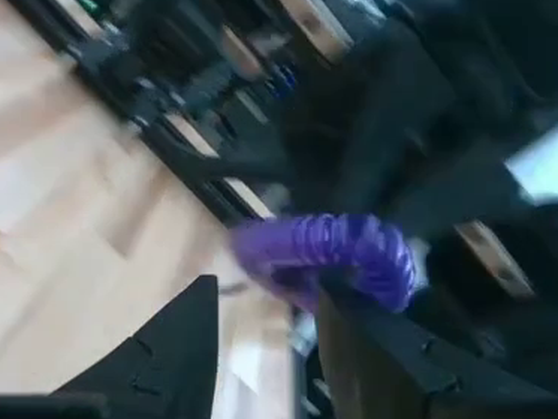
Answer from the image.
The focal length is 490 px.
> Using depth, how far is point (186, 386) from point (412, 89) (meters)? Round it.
Roughly 0.13 meters in a straight line.
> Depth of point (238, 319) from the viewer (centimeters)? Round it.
53 centimeters, roughly.
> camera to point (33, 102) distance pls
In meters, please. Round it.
0.46 meters.
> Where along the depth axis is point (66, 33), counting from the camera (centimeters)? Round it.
Around 57 centimeters.
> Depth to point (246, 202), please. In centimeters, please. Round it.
Approximately 70 centimeters.
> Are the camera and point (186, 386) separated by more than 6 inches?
nope
